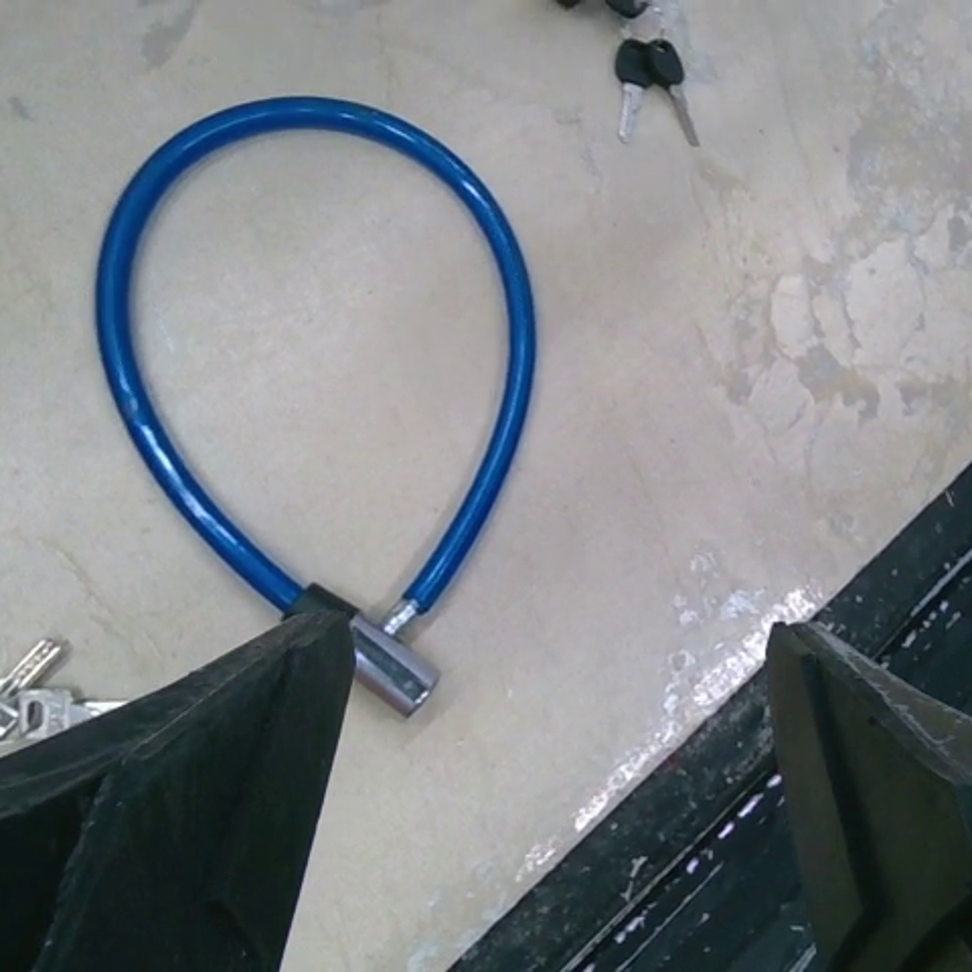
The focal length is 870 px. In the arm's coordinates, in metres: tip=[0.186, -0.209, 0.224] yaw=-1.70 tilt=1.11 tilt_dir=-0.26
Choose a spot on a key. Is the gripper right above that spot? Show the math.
Key: pixel (663, 55)
Going straight down, the gripper lands at: (442, 680)
Offset right in the image ~ 0.093 m
Offset up in the image ~ 0.302 m
Image right, in the arm's axes = (cos(yaw), sin(yaw)) = (cos(-1.70), sin(-1.70)) = (-0.129, -0.992)
Image up, in the arm's axes = (-sin(yaw), cos(yaw)) = (0.992, -0.129)
Move = offset right * image right + offset up * image up = 0.093 * (-0.129, -0.992) + 0.302 * (0.992, -0.129) = (0.288, -0.131) m
New position = tip + move = (0.186, -0.209) + (0.288, -0.131) = (0.474, -0.340) m
Length of the move = sqrt(0.288**2 + (-0.131)**2) = 0.316 m
Lined up (within 0.02 m)? 0.316 >= 0.02, so no
